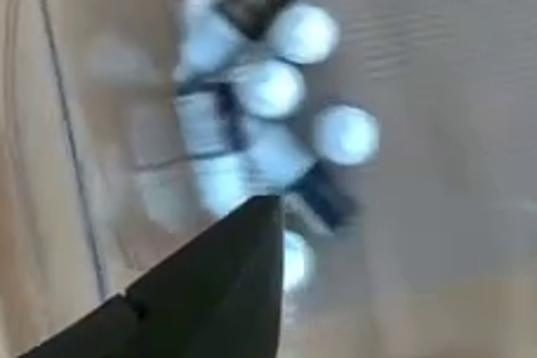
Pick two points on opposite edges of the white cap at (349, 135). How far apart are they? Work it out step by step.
Actual size ≈ 2.0 cm
Opposite edges: (314, 135), (378, 135)
Apparent size = 378 − 314 = 64 px
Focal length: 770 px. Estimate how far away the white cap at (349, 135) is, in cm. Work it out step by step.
Distance from the camera = focal length × actual size ÷ apparent size = 770 × 2.0 ÷ 64 = 24.1 cm
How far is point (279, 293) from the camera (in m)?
0.100
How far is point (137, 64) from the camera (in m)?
0.262
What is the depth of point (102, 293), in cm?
26.5
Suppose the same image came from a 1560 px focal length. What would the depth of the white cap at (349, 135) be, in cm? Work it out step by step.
Distance from the camera = focal length × actual size ÷ apparent size = 1560 × 2.0 ÷ 64 = 48.8 cm
